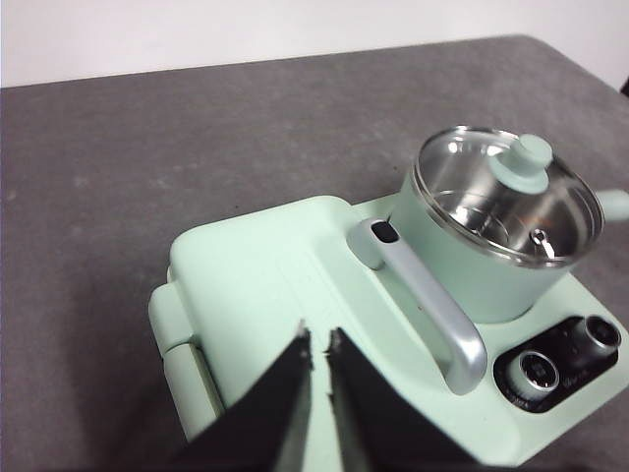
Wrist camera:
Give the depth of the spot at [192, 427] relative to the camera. about 27.6 cm
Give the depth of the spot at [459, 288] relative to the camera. about 35.4 cm
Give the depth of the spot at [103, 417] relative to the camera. about 33.2 cm
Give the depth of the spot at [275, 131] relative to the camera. about 60.2 cm
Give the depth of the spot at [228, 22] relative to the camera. about 64.2 cm
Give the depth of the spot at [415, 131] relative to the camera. about 66.3 cm
